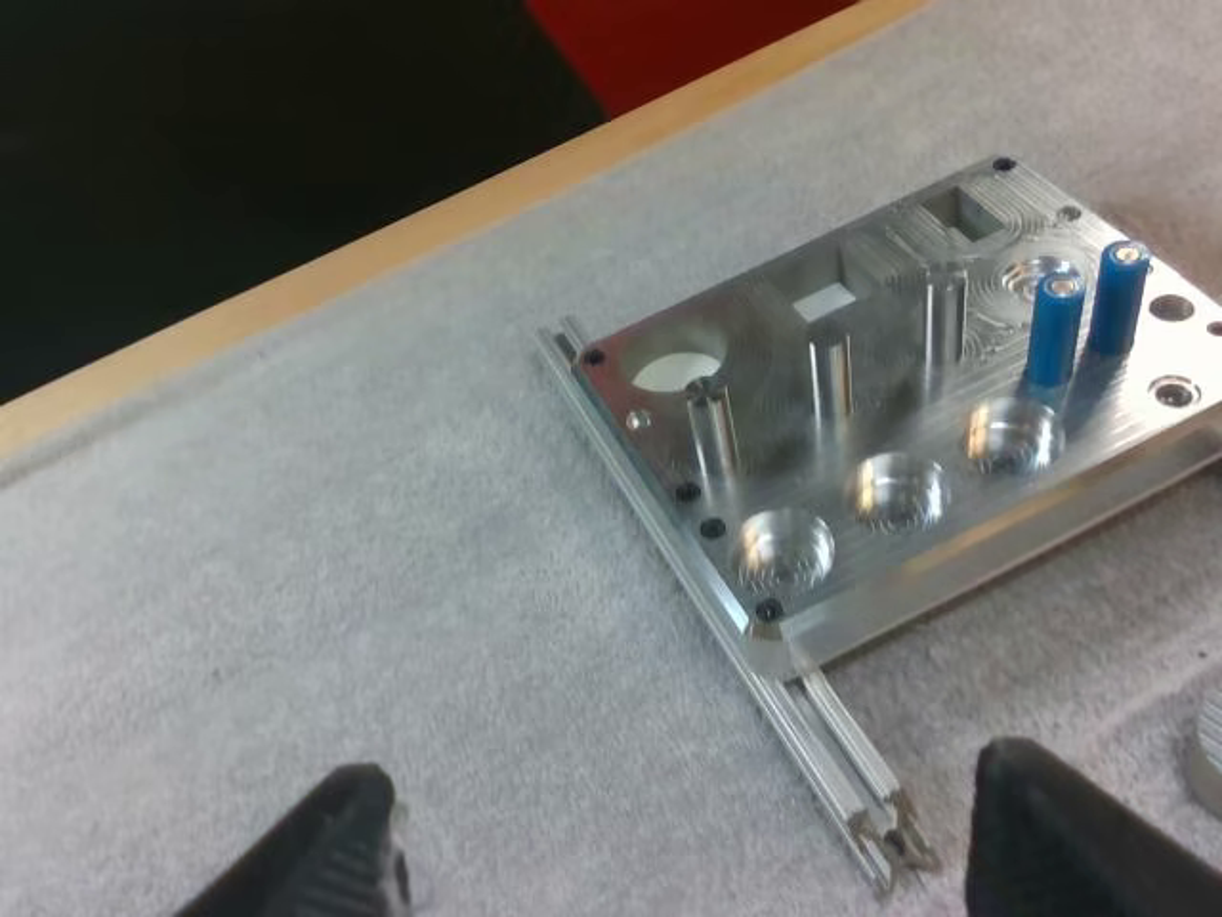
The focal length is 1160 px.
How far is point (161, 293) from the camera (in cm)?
77.3
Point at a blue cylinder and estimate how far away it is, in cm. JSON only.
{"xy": [1127, 258], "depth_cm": 44.9}
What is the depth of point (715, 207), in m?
0.682
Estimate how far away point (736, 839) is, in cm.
43.9
